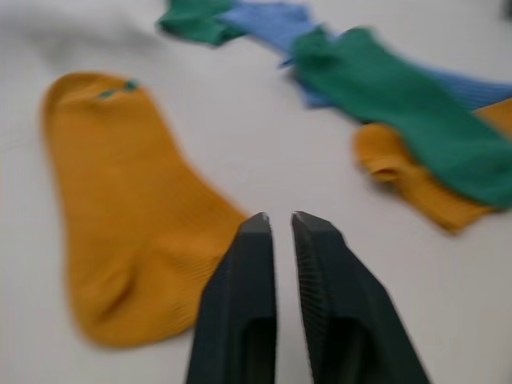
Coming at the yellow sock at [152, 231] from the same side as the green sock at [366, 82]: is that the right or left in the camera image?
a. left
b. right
b. right

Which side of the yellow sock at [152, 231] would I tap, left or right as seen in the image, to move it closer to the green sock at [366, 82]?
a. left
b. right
a. left

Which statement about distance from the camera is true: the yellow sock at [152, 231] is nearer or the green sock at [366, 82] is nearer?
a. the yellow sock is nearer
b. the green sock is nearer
a. the yellow sock is nearer

